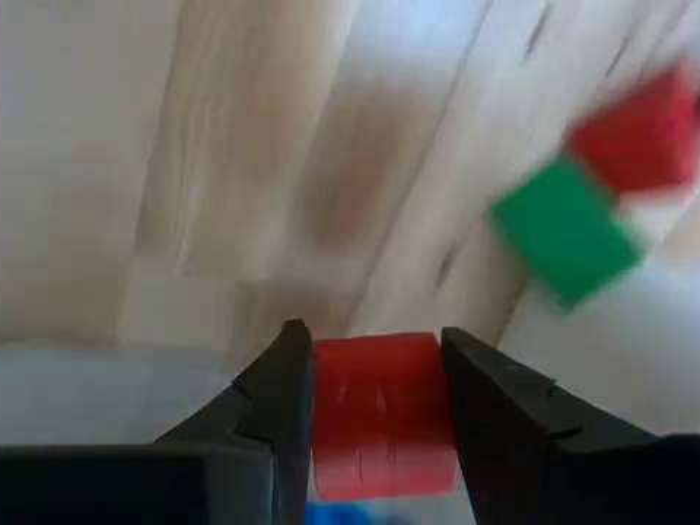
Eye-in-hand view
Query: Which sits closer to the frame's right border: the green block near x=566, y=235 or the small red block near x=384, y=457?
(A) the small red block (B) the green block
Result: B
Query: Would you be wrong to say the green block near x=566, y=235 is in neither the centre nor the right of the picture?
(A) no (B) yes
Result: B
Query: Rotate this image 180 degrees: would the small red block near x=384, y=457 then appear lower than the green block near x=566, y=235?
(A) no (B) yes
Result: A
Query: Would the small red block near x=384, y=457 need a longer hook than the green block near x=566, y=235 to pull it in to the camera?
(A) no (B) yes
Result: A
